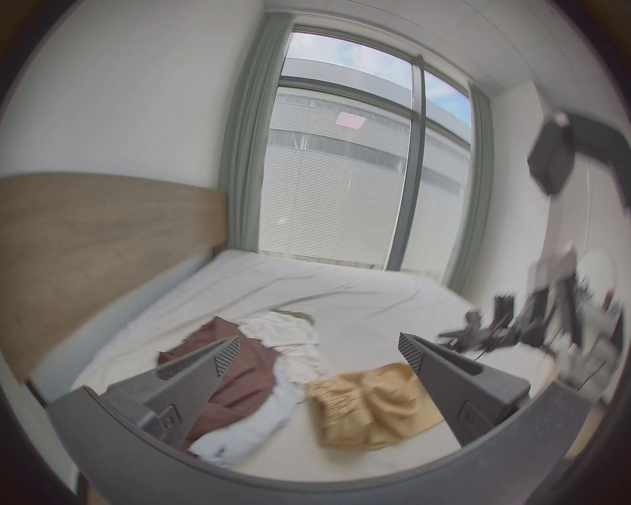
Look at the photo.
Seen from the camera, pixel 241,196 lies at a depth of 123 centimeters.
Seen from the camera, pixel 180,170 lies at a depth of 69 centimeters.
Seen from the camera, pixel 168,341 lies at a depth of 38 centimeters.
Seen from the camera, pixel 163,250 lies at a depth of 58 centimeters.
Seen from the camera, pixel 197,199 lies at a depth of 82 centimeters.
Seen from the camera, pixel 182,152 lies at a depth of 66 centimeters.
